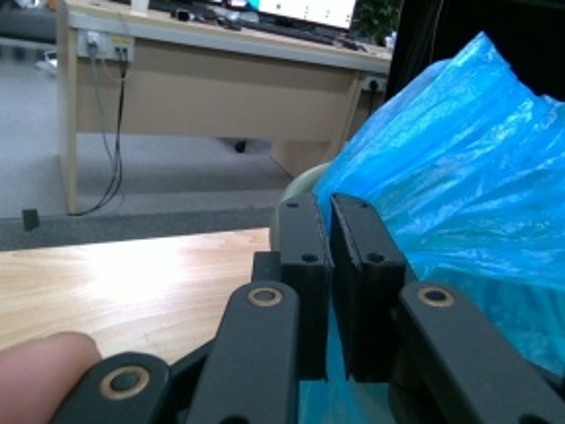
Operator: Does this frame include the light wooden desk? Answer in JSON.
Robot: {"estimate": true}
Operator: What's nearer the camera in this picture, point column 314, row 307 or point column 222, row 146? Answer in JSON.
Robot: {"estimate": "point column 314, row 307"}
